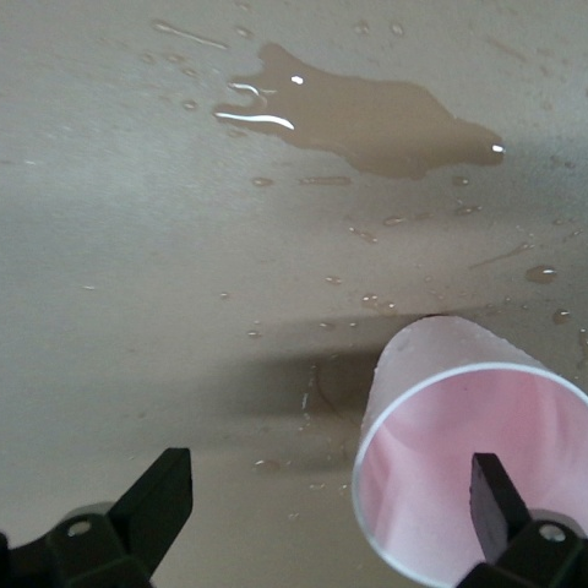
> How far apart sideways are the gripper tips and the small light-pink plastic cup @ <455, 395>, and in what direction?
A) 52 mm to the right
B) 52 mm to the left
A
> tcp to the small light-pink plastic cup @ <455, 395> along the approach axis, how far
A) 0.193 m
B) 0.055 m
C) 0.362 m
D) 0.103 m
B
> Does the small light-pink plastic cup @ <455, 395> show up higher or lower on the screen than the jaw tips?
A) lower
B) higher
B
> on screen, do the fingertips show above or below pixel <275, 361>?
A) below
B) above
A
